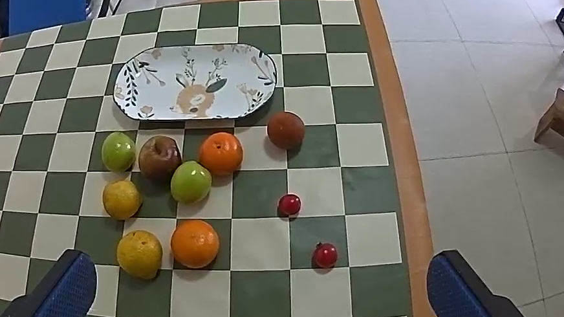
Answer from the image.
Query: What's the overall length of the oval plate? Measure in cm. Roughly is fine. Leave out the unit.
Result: 28
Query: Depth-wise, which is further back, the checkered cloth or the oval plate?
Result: oval plate
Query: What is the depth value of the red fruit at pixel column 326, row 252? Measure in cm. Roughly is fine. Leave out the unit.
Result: 50
